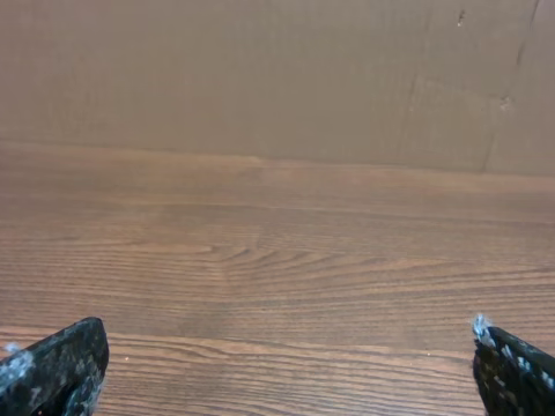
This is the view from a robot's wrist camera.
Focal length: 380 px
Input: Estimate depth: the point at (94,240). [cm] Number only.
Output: 41.0
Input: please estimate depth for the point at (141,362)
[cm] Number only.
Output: 28.2
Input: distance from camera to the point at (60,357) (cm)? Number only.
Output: 7.8
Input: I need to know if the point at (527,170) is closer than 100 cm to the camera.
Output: Yes
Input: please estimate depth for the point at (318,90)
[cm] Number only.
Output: 56.9
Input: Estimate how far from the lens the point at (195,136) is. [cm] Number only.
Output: 62.1
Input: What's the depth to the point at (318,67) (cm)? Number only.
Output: 55.3
